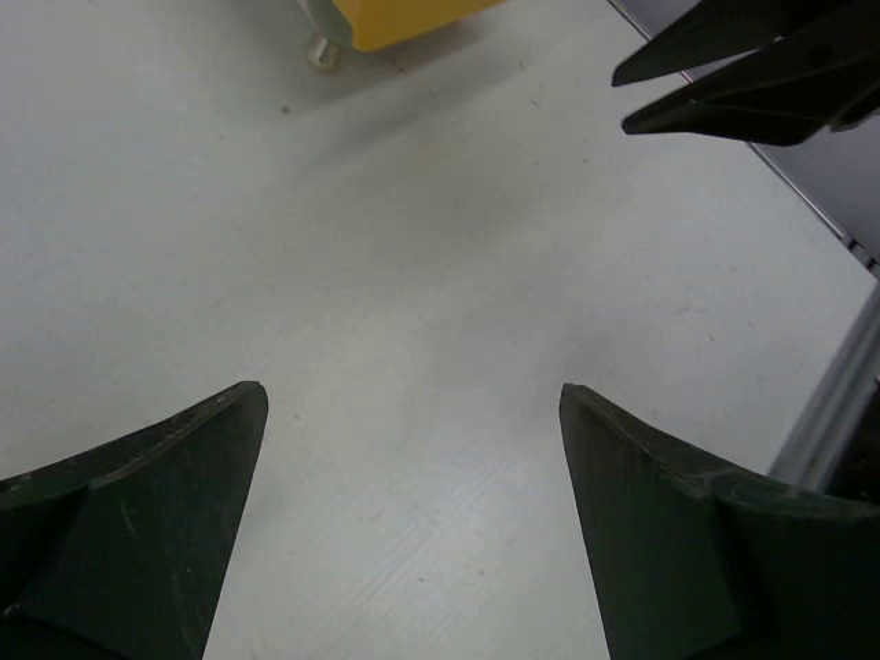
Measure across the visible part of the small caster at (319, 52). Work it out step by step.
Actual size ≈ 2.9 cm
Opposite edges: (306, 44), (338, 64)
Size in pixels = sqrt((338 - 306)^2 + (64 - 44)^2) = 38 px
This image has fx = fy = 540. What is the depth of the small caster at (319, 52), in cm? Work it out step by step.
Distance = focal length * actual size / size in pixels = 540 * 2.9 / 38 = 41.2 cm
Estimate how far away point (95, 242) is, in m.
0.34
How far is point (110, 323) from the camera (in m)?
0.33
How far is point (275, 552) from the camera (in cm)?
32.1
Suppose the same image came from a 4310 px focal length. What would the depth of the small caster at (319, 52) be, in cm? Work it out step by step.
Distance = focal length * actual size / size in pixels = 4310 * 2.9 / 38 = 328.9 cm
